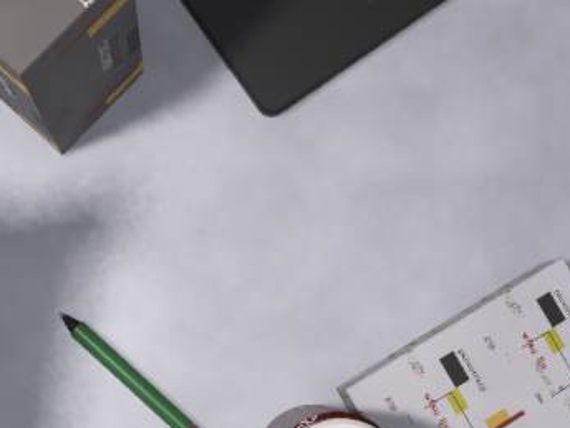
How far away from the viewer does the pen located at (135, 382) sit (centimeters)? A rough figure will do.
67 centimeters.

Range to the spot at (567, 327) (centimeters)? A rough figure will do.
65 centimeters.

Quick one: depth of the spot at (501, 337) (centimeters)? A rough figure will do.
65 centimeters.

